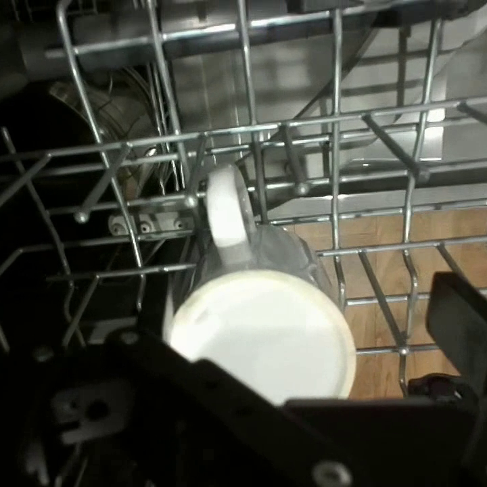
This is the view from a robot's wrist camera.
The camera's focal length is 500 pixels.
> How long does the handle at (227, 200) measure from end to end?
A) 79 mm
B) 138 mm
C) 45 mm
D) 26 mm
C
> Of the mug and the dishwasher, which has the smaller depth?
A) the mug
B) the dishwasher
A
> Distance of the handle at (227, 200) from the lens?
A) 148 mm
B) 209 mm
B
